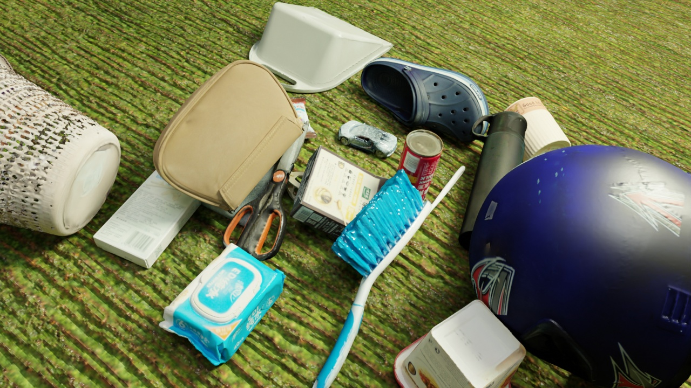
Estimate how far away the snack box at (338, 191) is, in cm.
72.4
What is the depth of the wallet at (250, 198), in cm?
73.5
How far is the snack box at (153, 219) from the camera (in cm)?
70.4
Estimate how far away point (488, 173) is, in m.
0.73
